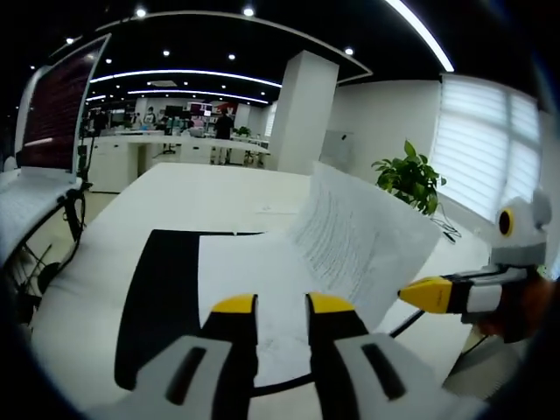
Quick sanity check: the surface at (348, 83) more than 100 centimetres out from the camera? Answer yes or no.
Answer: yes
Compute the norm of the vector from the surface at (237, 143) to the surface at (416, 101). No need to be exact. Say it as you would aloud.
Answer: two hundred ninety-four centimetres
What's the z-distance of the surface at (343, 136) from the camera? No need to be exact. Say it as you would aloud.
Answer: three hundred seventeen centimetres
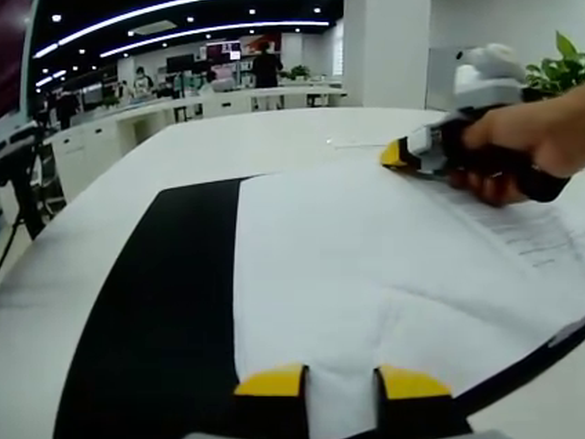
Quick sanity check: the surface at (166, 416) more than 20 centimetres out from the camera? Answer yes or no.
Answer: no
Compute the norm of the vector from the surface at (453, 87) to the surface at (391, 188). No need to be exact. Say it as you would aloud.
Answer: three hundred forty-one centimetres
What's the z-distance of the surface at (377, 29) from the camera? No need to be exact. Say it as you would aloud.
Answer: two hundred twenty-six centimetres
